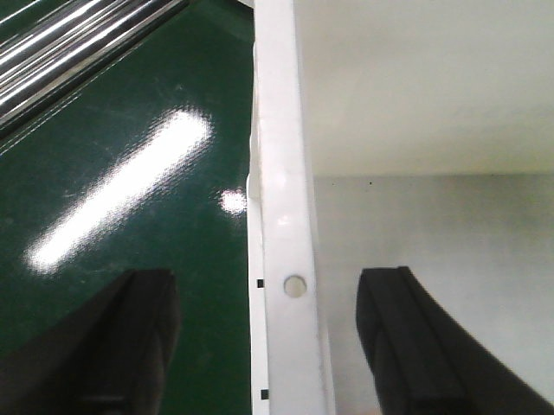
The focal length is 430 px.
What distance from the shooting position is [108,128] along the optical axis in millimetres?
386

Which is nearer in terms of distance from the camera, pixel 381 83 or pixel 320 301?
pixel 320 301

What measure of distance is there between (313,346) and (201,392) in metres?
0.237

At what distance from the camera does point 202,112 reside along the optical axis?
39.8 centimetres

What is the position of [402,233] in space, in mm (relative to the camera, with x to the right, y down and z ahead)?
(111, 37, 353)

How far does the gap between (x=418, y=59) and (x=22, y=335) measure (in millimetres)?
325

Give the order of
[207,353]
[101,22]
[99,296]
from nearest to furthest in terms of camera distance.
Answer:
[99,296] < [207,353] < [101,22]

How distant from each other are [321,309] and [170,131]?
0.307 meters

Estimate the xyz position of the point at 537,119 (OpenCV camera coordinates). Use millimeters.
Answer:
(185, -48, 294)

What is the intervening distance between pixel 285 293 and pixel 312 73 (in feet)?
0.507

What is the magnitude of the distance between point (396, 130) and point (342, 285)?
12.6 cm

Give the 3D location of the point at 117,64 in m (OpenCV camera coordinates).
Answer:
(-0.144, -0.120, 0.413)

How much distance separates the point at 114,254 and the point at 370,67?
24.0 centimetres

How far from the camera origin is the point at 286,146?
135 millimetres

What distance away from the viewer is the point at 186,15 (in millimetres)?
443

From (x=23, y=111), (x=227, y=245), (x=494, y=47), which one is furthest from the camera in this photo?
(x=23, y=111)

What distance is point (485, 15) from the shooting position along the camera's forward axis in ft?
0.661

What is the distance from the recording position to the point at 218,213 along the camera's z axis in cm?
36.1

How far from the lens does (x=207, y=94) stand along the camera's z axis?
40.6 centimetres

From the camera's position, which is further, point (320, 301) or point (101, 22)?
point (101, 22)

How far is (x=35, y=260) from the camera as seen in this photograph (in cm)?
33.6

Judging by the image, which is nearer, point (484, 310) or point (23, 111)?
point (484, 310)

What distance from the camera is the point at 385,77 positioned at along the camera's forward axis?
0.792 ft
